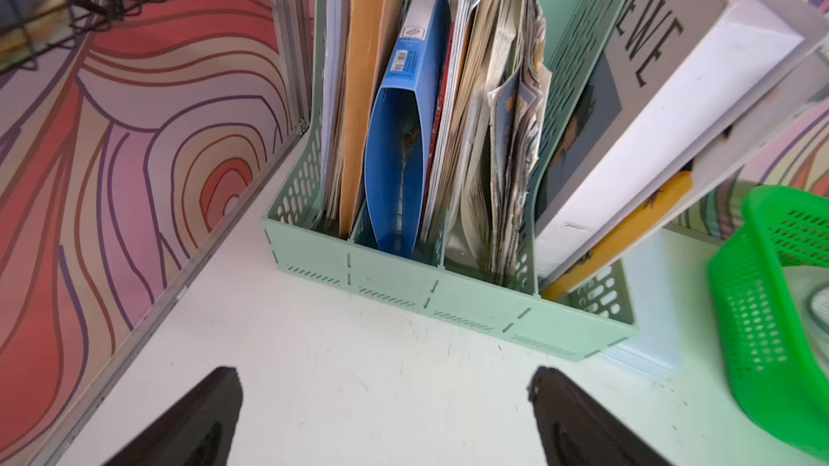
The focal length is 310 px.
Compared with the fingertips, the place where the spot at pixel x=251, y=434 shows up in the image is lower.
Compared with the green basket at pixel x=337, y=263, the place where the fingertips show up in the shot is lower.
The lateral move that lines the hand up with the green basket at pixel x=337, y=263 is 43 millimeters left.
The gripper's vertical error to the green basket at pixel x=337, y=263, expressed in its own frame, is 85 millimeters down.
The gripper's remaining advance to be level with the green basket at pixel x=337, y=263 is 176 millimeters.
